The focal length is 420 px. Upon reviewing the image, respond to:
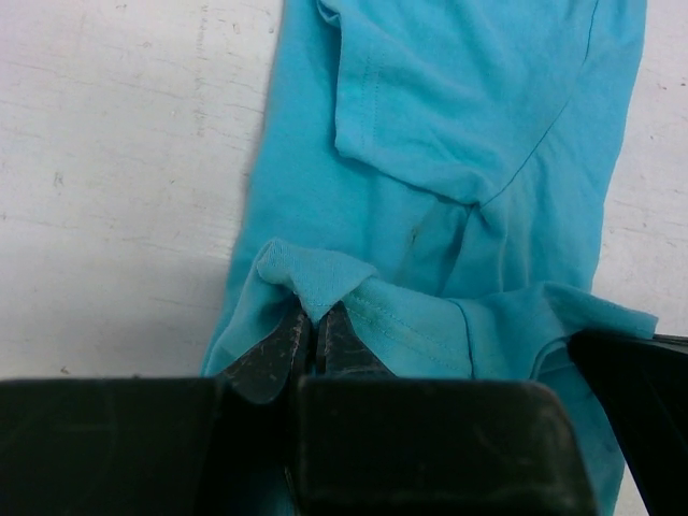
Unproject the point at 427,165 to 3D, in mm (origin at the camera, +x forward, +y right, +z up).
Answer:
(201, 44, 46)

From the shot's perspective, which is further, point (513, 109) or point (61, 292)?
point (513, 109)

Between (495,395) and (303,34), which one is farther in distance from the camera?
(303,34)

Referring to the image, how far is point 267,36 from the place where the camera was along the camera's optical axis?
205 millimetres

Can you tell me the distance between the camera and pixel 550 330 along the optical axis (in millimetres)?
173

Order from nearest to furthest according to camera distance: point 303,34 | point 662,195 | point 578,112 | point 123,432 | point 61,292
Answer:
point 123,432
point 61,292
point 303,34
point 578,112
point 662,195

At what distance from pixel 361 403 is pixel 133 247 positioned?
178 millimetres

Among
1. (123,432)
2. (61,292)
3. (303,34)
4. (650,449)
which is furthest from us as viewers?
(303,34)

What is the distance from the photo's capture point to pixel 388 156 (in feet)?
0.65

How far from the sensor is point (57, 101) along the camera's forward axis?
7.17 inches

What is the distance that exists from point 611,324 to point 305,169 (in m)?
0.15

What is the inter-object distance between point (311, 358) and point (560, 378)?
135 mm

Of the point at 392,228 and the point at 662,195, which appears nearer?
the point at 392,228

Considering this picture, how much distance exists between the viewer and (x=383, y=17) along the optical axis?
0.669 feet

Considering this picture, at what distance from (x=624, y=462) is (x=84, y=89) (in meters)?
0.29

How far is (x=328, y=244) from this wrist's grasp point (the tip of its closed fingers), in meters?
0.05

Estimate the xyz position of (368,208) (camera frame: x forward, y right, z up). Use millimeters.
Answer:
(201, 15, 26)

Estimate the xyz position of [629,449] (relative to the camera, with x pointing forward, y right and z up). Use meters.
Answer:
(0.155, 0.109, -0.070)

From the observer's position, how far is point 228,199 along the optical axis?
196mm

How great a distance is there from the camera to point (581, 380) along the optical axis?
0.18 m

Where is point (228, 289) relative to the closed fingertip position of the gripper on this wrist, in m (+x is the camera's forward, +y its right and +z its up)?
(0.040, -0.043, 0.004)

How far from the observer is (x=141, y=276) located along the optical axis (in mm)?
185

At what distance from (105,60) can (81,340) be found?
4.89 inches

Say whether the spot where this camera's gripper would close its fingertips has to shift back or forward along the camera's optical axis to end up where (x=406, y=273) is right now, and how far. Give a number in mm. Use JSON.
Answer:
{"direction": "forward", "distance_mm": 53}

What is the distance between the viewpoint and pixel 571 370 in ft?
0.59

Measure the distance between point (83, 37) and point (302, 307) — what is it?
0.16 meters

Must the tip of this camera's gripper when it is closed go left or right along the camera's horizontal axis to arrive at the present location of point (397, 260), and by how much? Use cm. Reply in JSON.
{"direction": "right", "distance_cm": 3.4}
